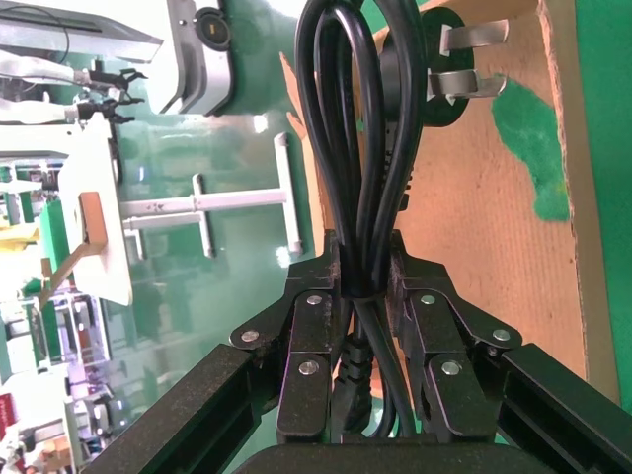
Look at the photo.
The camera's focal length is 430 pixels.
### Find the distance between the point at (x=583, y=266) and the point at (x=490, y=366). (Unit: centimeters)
14.5 centimetres

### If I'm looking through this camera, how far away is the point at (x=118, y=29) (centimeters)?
198.3 centimetres

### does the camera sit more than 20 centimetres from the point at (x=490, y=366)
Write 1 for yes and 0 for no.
0

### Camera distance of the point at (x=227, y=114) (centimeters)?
232.2 centimetres

